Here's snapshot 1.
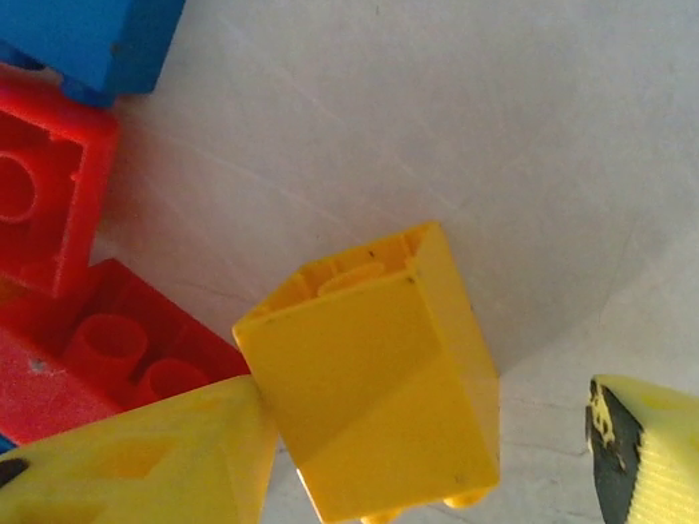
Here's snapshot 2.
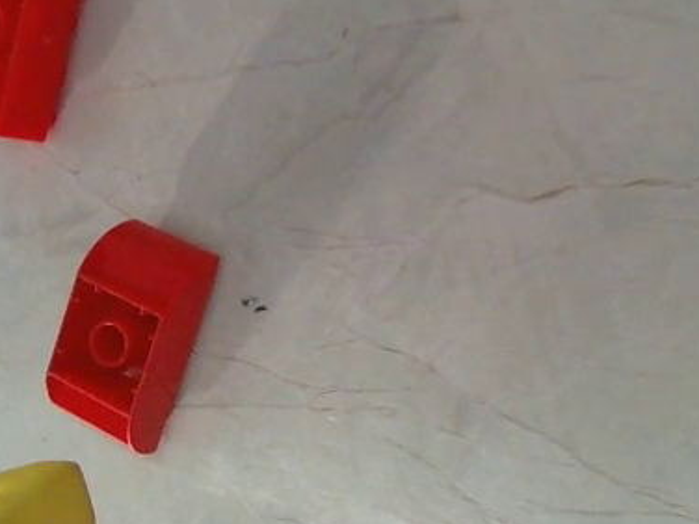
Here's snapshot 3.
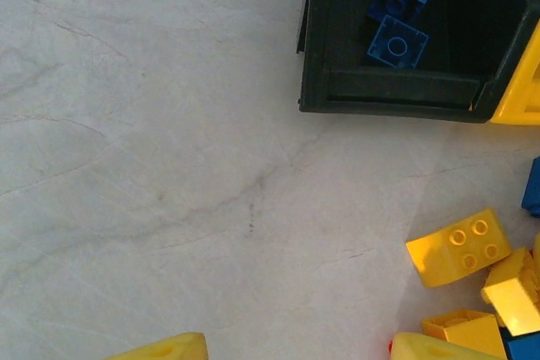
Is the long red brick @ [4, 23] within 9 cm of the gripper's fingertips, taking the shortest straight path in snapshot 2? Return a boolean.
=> False
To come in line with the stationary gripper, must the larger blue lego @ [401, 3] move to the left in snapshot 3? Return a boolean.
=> True
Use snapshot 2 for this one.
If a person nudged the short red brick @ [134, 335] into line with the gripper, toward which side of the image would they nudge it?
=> right
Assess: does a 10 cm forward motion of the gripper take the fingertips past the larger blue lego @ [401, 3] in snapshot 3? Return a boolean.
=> False
